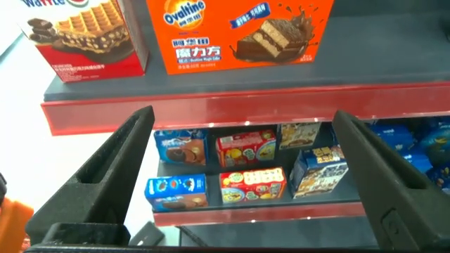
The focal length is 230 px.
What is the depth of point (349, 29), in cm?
32.4
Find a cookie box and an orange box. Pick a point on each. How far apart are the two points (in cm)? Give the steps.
Cookie box: at (176, 193), depth ≈ 55.3 cm
Orange box: at (218, 35), depth ≈ 23.1 cm
Offset across the image ≈ 27.5 cm
Depth offset = 55.3 − 23.1 = 32.2 cm
Straight-line distance = √(offset across the image² + depth offset²) = √(27.5² + 32.2²) = 42.3 cm
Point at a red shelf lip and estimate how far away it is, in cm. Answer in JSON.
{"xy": [397, 100], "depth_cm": 26.7}
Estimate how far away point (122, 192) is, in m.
0.090
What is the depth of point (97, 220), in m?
0.072
